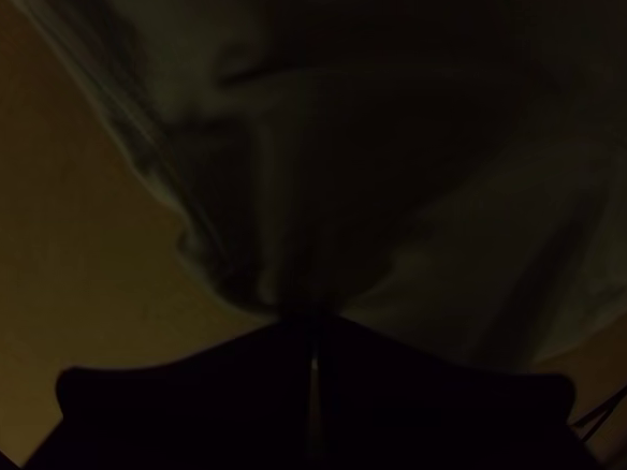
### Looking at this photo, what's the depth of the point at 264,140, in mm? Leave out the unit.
92

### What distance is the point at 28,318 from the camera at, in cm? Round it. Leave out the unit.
13

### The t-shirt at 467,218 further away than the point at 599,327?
No

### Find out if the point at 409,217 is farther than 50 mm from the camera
Yes

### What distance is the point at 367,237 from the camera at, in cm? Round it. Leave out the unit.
11

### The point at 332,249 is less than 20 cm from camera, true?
Yes

